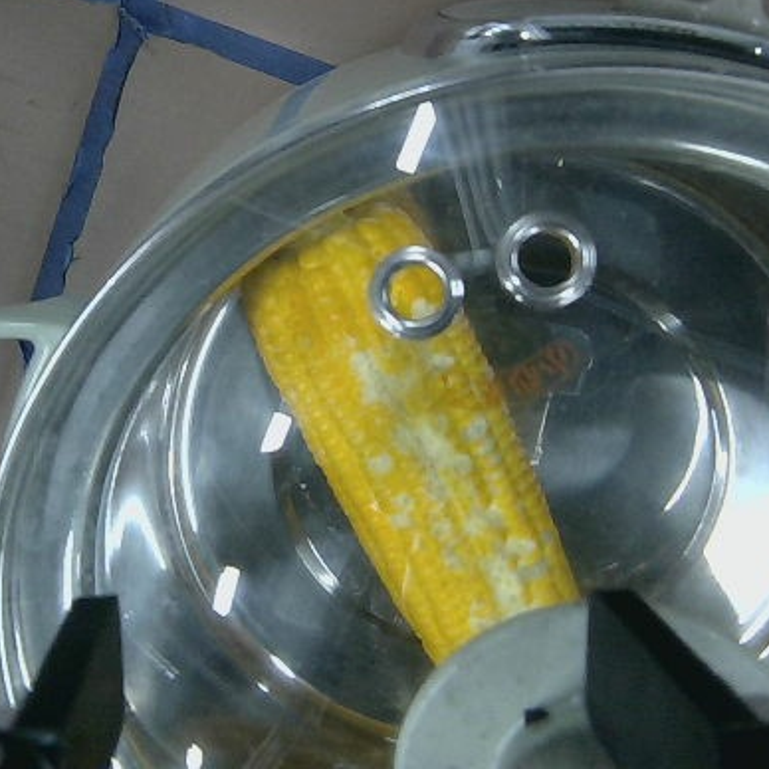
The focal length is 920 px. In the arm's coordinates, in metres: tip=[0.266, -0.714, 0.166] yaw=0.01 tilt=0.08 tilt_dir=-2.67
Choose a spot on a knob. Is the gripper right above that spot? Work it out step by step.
Knob: pixel (518, 690)
Spot straight below the gripper: (351, 494)
Gap right in the picture ≈ 0.027 m
Gap up in the picture ≈ -0.005 m
Picture right, in the arm's axes = (cos(yaw), sin(yaw)) = (cos(0.01), sin(0.01)) = (1.000, 0.010)
Picture up, in the arm's axes = (-sin(yaw), cos(yaw)) = (-0.010, 1.000)
Move = gap right × picture right + gap up × picture up = 0.027 × (1.000, 0.010) + (-0.005) × (-0.010, 1.000) = (0.027, -0.005) m
New position = tip + move = (0.266, -0.714) + (0.027, -0.005) = (0.293, -0.719) m
Length of the move = √(0.027² + (-0.005)²) = 0.027 m
Lined up (within 0.02 m)? 0.027 ≥ 0.02, so no
